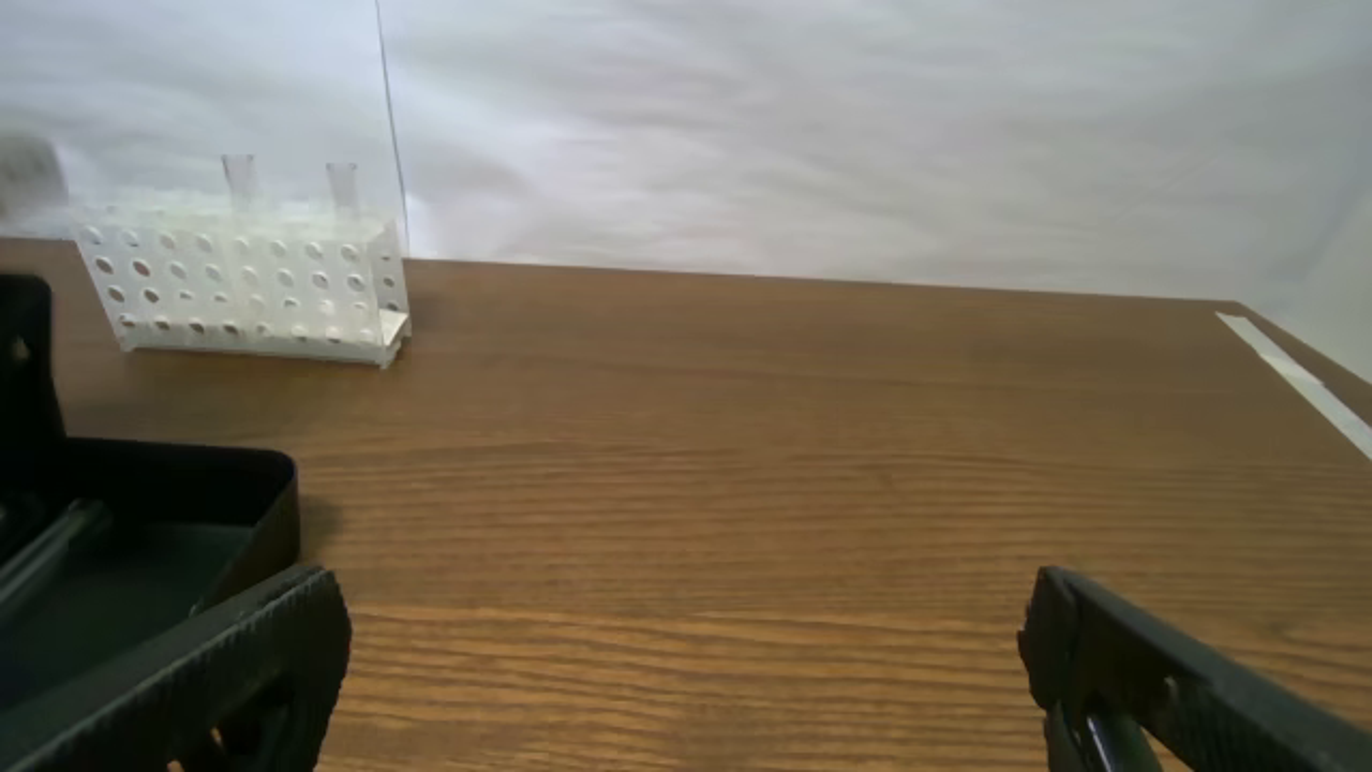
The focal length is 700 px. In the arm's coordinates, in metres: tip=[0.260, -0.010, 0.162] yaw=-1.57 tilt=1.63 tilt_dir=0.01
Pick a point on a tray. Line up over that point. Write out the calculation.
Tray: pixel (148, 515)
Where the gripper would land: below the image
Offset right in the image ≈ -0.257 m
Offset up in the image ≈ 0.166 m
Image right, in the arm's axes = (cos(yaw), sin(yaw)) = (cos(-1.57), sin(-1.57)) = (0.001, -1.000)
Image up, in the arm's axes = (-sin(yaw), cos(yaw)) = (1.000, 0.001)
Move = offset right × image right + offset up × image up = -0.257 × (0.001, -1.000) + 0.166 × (1.000, 0.001) = (0.166, 0.257) m
New position = tip + move = (0.260, -0.010) + (0.166, 0.257) = (0.426, 0.247) m
Distance to move = √(0.166² + 0.257²) = 0.306 m
Lined up before moving (within 0.02 m)? 0.306 ≥ 0.02, so no
